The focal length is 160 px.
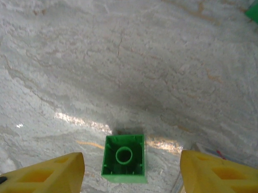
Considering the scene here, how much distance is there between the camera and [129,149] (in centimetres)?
12.5

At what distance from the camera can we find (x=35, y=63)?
0.15 meters

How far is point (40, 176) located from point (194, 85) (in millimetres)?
116

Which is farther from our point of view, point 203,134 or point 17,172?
point 203,134

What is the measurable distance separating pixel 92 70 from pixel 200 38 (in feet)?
0.30

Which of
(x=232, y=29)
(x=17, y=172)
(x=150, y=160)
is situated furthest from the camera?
(x=150, y=160)

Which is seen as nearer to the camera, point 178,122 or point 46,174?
point 46,174

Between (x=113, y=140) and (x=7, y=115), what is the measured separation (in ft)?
0.36

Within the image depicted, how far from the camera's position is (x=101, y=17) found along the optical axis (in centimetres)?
13.3

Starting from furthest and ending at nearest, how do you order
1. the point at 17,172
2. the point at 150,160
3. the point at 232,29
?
1. the point at 150,160
2. the point at 232,29
3. the point at 17,172

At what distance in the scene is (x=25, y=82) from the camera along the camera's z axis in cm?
15.2

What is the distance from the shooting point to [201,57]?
4.92 inches

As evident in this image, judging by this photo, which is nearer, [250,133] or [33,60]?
[250,133]

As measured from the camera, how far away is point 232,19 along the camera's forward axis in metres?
0.12

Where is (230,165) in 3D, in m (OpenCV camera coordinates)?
(0.045, 0.031, 0.070)

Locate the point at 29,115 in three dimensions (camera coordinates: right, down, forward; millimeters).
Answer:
(-96, 19, 156)

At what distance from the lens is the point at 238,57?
12.1cm

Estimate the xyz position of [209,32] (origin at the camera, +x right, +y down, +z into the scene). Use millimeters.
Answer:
(61, -48, 122)

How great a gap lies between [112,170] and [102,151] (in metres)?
0.02

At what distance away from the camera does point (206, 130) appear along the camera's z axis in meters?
0.13

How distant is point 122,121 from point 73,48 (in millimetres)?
76

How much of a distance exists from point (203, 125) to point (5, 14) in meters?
0.20

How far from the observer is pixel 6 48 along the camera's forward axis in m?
0.15
